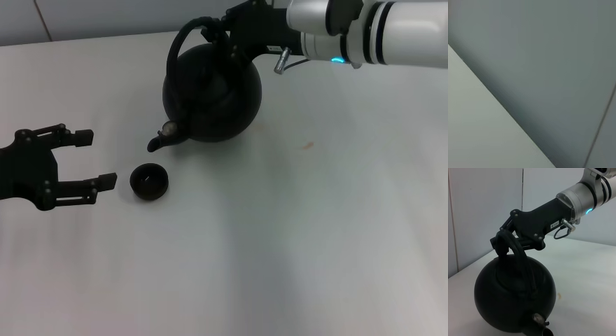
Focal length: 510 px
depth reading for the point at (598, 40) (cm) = 51.7
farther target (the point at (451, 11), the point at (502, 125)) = point at (451, 11)
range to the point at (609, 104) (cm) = 50.4
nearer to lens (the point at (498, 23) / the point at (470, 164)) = point at (470, 164)
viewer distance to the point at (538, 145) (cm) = 60.1
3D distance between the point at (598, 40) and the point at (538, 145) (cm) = 15.5
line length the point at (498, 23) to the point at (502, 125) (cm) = 14.9
